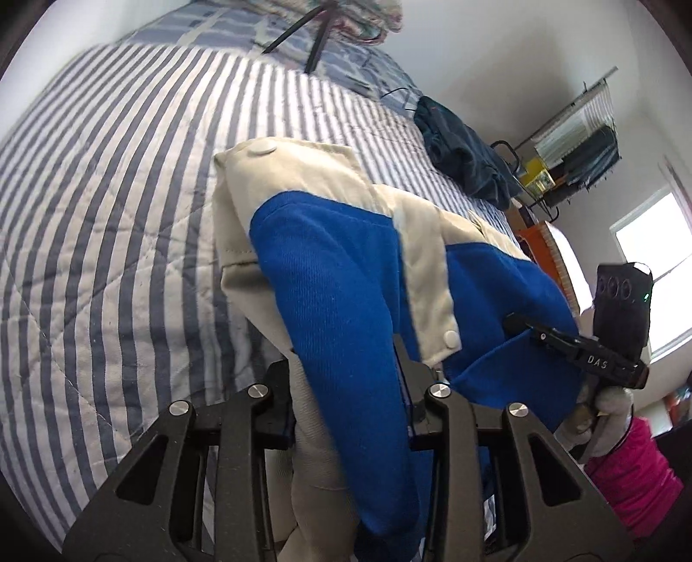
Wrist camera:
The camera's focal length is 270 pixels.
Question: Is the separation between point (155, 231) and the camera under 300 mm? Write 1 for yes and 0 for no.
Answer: 1

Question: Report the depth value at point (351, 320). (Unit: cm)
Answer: 8.2 cm

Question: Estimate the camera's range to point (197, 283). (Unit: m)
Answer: 0.165 m

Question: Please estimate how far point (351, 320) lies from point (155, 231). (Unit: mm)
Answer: 171 mm

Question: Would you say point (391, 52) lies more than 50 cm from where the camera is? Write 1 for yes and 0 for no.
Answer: 1

